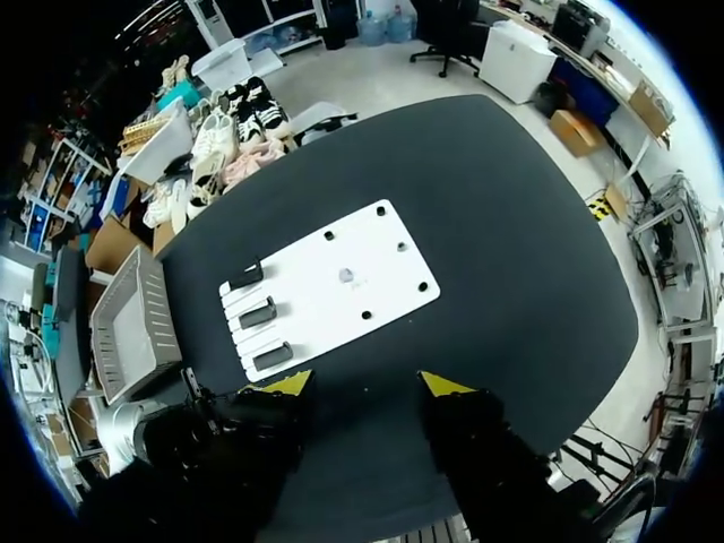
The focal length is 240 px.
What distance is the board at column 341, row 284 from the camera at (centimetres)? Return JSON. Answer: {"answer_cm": 31.5}
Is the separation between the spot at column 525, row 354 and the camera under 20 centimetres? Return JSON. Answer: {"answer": false}
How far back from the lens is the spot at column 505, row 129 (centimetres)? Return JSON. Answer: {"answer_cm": 35.7}
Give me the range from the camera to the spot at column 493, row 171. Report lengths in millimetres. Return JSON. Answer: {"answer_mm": 338}
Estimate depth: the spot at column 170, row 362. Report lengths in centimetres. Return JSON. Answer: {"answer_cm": 29.6}
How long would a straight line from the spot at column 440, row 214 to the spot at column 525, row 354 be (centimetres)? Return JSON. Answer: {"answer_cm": 24.2}
